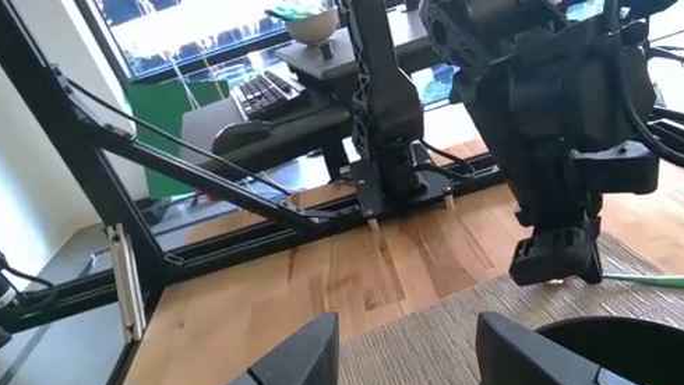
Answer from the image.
the dark round bowl at column 649, row 350 left or right of hand: right
fingers-to-dark round bowl at column 649, row 350 vertical offset, tool frame: 9.8 cm down
forward distance from the gripper tips along the approach axis to the dark round bowl at column 649, row 350: 14.1 cm
